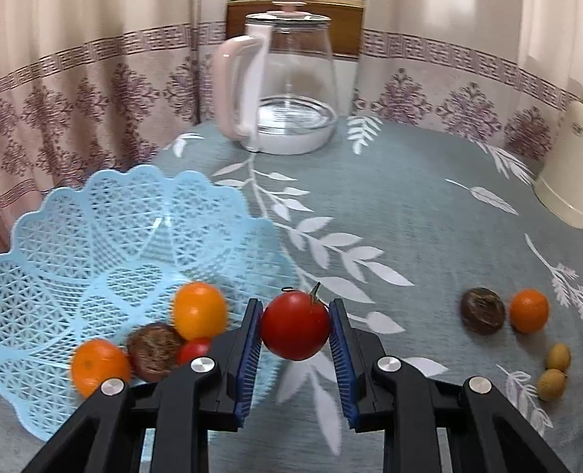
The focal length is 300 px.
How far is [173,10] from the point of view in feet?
1.37

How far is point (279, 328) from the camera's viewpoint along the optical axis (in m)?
0.11

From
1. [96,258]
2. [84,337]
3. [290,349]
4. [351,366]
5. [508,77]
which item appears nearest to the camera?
[351,366]

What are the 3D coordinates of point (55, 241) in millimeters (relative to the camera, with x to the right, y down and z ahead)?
(-188, 4, 186)

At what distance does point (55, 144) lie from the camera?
552mm

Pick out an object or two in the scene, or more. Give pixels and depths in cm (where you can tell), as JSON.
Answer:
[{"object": "small red tomato", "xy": [194, 349]}, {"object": "light blue lattice basket", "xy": [52, 265], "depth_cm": 18.1}, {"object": "brown fruit", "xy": [155, 349], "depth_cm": 15.7}, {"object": "glass kettle", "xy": [292, 84]}]

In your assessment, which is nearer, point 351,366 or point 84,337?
point 351,366

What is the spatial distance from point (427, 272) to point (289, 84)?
0.30 metres

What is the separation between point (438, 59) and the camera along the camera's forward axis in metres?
0.46

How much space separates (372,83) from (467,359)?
0.47 metres

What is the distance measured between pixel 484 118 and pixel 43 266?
0.72 meters

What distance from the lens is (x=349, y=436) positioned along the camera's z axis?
5.88 inches

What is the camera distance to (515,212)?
0.32 meters

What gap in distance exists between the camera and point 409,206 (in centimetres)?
31.9

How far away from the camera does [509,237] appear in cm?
28.5

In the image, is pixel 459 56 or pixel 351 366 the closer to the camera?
pixel 351 366

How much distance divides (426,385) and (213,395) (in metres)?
0.06

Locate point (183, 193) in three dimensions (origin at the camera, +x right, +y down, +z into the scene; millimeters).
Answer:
(-89, -35, 236)
